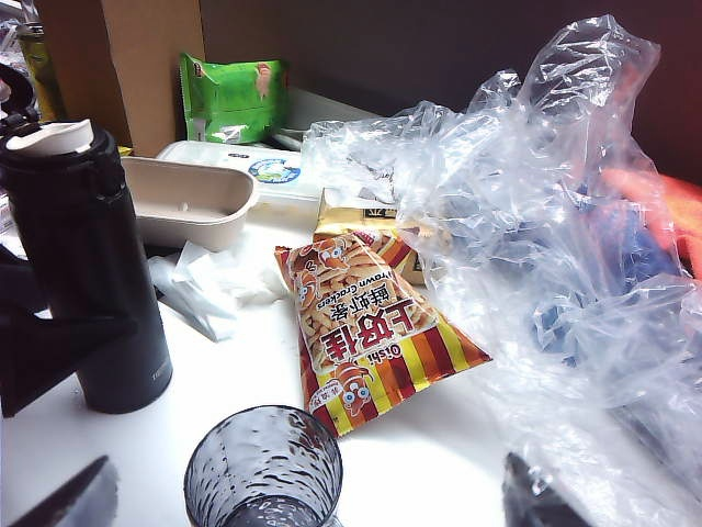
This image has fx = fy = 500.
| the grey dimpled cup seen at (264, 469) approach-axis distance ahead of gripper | 0.13 meters |
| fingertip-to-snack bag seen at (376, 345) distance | 0.28 meters |
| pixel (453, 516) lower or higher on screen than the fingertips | lower |
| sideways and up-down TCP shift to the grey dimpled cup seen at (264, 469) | left 0.05 meters; down 0.19 meters |
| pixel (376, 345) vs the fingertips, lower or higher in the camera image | higher |
